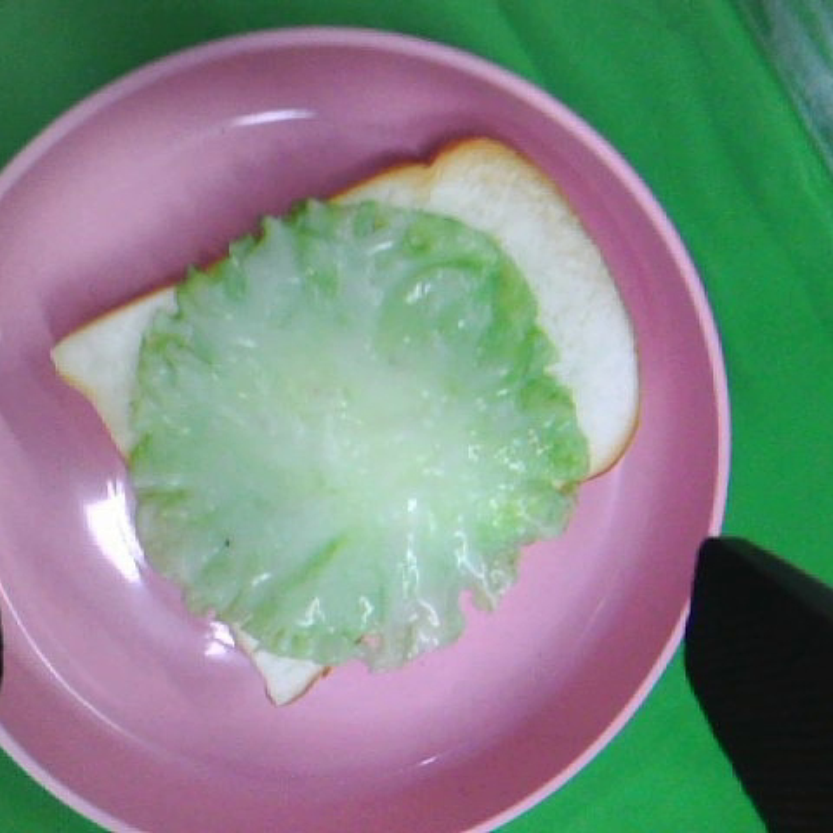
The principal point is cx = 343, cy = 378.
How far and in which direction is the lettuce from the gripper's fingertips? Give it as x, y, z in centimeters using camera axes x right, y down, z forward.
Answer: 0.4, -1.7, 9.1
